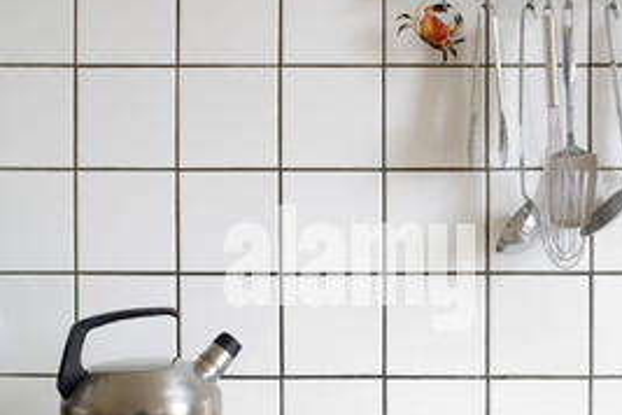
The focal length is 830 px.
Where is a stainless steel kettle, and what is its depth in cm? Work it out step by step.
Location: (140, 404)
Endpoints: (61, 411), (220, 397)
Apparent size = √((220 − 61)² + (411 − 397)²) = 160 px
Actual size ≈ 19.2 cm
Distance = focal length × actual size / apparent size = 830 × 19.2 / 160 = 99.6 cm
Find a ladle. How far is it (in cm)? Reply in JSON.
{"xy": [529, 208], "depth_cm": 123.5}
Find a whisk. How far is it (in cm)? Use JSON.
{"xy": [562, 157], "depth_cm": 121.7}
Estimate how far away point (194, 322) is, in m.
1.26
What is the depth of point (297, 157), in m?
1.25
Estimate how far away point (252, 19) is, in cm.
124.8
